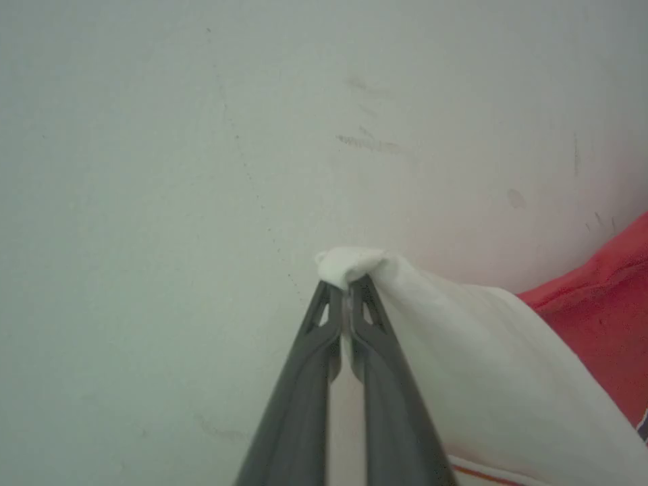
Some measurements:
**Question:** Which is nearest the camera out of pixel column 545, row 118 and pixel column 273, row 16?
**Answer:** Pixel column 273, row 16

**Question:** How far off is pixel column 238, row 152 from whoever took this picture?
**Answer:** 150 mm

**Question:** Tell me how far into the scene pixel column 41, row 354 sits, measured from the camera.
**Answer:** 137 mm

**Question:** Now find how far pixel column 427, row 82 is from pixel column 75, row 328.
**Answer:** 195 mm

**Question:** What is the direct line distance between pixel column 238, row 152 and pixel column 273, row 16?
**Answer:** 66 mm

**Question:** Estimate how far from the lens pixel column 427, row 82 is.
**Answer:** 169 mm

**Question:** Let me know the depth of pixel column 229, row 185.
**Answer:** 149 mm

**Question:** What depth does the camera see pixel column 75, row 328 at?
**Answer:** 139 mm

